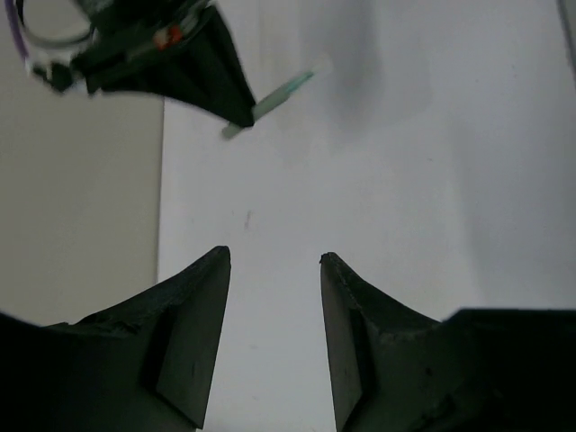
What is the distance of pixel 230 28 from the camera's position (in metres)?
0.614

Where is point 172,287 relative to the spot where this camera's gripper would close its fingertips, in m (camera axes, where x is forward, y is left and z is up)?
(-0.049, 0.027, -0.003)

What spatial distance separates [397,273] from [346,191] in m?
0.106

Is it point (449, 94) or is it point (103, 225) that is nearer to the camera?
point (449, 94)

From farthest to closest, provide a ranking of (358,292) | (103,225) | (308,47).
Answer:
1. (103,225)
2. (308,47)
3. (358,292)

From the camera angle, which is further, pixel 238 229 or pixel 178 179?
pixel 178 179

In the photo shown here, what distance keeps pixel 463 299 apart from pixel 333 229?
6.00 inches

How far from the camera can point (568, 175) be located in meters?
0.242

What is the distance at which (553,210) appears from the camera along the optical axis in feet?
0.807

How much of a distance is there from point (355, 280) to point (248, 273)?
402 millimetres

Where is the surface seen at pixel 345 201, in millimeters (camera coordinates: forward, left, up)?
(385, -62, 20)

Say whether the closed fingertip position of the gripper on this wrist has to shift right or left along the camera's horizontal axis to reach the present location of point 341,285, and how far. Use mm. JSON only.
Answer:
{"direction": "right", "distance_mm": 21}

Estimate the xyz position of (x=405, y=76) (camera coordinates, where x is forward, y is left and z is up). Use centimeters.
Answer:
(34.5, -11.5, 14.1)

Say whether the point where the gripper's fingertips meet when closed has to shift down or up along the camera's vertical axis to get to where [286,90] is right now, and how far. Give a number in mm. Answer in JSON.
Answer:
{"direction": "up", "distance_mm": 110}

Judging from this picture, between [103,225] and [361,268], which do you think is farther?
[103,225]

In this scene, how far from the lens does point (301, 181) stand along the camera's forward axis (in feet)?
1.437

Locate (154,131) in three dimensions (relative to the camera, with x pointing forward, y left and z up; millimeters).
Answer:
(781, 297, 194)

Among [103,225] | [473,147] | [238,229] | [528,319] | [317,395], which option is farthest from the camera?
[103,225]

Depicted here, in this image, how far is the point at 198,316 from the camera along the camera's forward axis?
0.334 ft

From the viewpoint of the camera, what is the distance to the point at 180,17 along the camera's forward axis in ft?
0.720

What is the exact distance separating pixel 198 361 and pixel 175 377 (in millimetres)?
21

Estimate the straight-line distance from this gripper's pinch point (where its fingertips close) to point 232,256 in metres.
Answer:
0.393

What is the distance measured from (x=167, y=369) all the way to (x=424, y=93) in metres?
0.330

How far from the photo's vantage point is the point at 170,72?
253mm

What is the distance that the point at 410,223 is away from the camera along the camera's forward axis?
1.065ft

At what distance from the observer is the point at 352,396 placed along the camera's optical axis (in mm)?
75

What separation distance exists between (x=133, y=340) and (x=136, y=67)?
0.758 ft
